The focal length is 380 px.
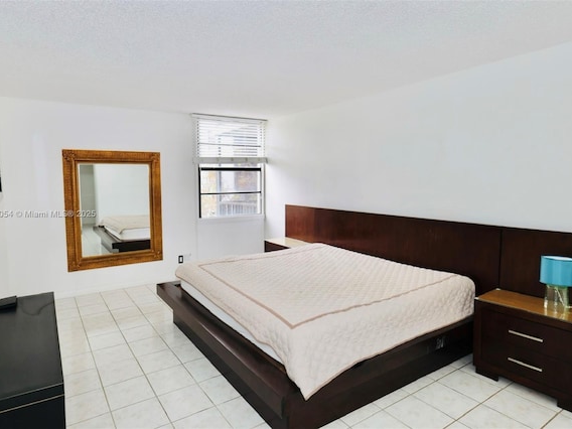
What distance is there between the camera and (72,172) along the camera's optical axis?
4.72 meters

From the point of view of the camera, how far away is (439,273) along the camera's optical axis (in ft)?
11.0

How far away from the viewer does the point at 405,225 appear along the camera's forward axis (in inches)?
155

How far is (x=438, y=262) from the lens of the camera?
362 centimetres

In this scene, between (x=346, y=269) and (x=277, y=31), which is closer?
(x=277, y=31)

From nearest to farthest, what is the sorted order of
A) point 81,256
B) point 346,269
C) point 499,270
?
point 499,270 < point 346,269 < point 81,256

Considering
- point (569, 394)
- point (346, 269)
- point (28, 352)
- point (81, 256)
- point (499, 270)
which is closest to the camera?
point (28, 352)

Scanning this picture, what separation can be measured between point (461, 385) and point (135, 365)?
8.36 feet

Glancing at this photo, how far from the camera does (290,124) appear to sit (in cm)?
571

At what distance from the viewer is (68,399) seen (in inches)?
103

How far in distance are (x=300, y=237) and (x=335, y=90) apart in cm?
229

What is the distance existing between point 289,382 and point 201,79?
2765mm

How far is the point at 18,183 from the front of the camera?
4.42m

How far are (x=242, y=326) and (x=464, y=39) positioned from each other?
2542 millimetres

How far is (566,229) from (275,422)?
8.17 feet

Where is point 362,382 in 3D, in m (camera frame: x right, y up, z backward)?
(0.48, -1.06, -2.37)

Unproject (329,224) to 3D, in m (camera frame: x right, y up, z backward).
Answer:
(0.58, -0.13, -4.98)

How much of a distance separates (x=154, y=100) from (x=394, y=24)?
312 centimetres

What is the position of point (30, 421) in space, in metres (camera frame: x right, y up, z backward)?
(-1.08, -0.87, -1.59)

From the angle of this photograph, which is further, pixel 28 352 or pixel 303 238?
pixel 303 238

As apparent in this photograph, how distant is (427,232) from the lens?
3.71 metres

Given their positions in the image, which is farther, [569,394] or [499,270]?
[499,270]

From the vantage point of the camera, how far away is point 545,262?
256 centimetres
